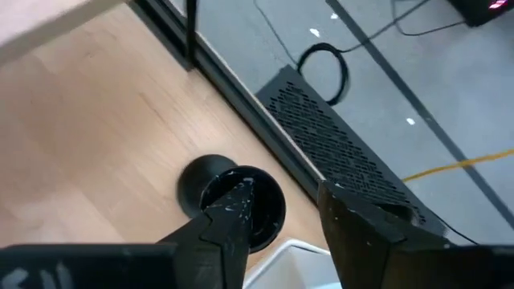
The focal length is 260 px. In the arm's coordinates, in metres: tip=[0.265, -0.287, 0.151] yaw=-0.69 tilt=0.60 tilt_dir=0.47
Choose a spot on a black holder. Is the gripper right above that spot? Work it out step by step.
Black holder: at (268, 207)
Where the gripper would land: (283, 190)
Offset right in the image ≈ -0.008 m
Offset up in the image ≈ -0.006 m
Image right, in the arm's axes = (cos(yaw), sin(yaw)) = (cos(-0.69), sin(-0.69)) = (0.771, -0.637)
Image up, in the arm's axes = (-sin(yaw), cos(yaw)) = (0.637, 0.771)
Move = offset right × image right + offset up × image up = -0.008 × (0.771, -0.637) + (-0.006) × (0.637, 0.771) = (-0.010, 0.000) m
Goal = tip + move = (0.265, -0.287) + (-0.010, 0.000) = (0.255, -0.287) m
Distance to move = √((-0.010)² + 0.000²) = 0.010 m
Lined up (within 0.02 m)? 0.010 < 0.02, so yes
